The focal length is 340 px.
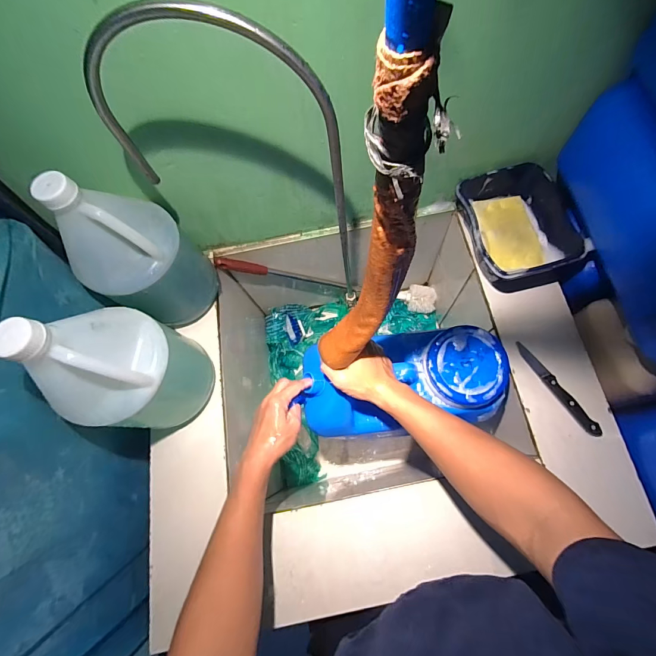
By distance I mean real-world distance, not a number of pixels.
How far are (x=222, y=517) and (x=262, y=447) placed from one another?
0.089 m

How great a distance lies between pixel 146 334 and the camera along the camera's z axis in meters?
0.454

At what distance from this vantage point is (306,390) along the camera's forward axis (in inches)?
21.39

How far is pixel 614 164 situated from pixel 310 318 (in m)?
0.725

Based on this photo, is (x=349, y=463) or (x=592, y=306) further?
(x=349, y=463)

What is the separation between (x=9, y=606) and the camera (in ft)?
1.357

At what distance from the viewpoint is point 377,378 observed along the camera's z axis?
47.1cm

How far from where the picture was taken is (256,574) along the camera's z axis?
1.321 feet

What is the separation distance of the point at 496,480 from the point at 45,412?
0.543m

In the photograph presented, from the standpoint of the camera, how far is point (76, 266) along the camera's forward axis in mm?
476

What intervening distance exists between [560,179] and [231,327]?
2.623ft

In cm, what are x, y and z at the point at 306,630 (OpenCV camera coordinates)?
(-3.4, 52.4, 62.0)

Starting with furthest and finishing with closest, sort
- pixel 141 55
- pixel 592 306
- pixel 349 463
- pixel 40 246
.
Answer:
1. pixel 349 463
2. pixel 592 306
3. pixel 40 246
4. pixel 141 55

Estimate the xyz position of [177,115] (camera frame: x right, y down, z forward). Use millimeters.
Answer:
(-180, -259, 423)

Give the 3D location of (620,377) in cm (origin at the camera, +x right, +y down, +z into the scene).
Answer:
(48.8, 8.2, 54.2)

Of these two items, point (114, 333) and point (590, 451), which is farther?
point (590, 451)

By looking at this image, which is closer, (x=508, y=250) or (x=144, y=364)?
(x=144, y=364)

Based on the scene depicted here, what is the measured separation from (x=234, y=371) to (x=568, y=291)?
80.8 centimetres

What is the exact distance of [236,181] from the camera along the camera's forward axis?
0.544 meters

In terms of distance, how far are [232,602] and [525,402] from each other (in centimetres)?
48.9

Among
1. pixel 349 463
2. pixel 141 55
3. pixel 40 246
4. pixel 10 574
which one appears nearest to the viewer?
pixel 141 55

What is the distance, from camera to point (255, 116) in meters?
0.450

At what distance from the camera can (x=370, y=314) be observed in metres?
0.378
